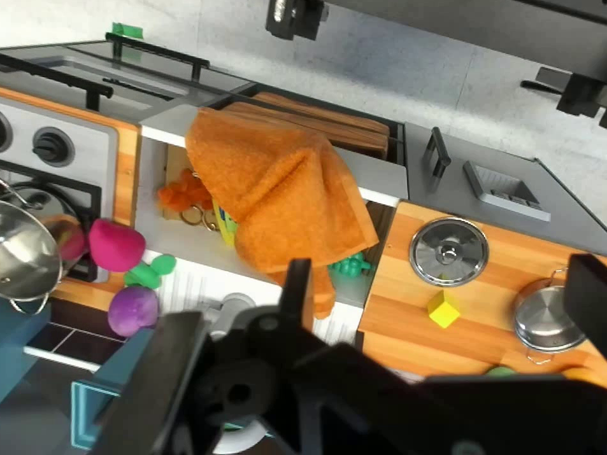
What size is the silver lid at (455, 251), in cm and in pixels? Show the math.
Physical span ≈ 9.9 cm
Edge pixels: (409, 259), (488, 246)
Apparent span = √((488 - 409)² + (259 - 246)²) = 80 px
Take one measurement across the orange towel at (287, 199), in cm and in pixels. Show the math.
Physical span ≈ 15.2 cm
Edge pixels: (238, 225), (347, 169)
Apparent span = √((347 - 238)² + (225 - 169)²) = 123 px
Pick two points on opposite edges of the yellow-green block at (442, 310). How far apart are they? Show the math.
Physical span ≈ 3.8 cm
Edge pixels: (432, 299), (453, 321)
Apparent span = √((453 - 432)² + (321 - 299)²) = 30 px
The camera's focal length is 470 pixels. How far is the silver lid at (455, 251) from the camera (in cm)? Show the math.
Distance from the camera = focal length × physical span / apparent span = 470 × 9.9 / 80 = 58.2 cm
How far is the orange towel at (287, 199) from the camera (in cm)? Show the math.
Distance from the camera = focal length × physical span / apparent span = 470 × 15.2 / 123 = 58.1 cm
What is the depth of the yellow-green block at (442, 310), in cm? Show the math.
Distance from the camera = focal length × physical span / apparent span = 470 × 3.8 / 30 = 59.5 cm
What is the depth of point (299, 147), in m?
0.55
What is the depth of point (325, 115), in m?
0.98
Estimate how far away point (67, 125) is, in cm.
56.2
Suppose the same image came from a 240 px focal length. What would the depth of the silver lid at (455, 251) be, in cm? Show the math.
Distance from the camera = focal length × physical span / apparent span = 240 × 9.9 / 80 = 29.7 cm
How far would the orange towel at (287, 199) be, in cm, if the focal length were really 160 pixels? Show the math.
Distance from the camera = focal length × physical span / apparent span = 160 × 15.2 / 123 = 19.8 cm
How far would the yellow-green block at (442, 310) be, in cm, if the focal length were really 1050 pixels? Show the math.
Distance from the camera = focal length × physical span / apparent span = 1050 × 3.8 / 30 = 133.0 cm
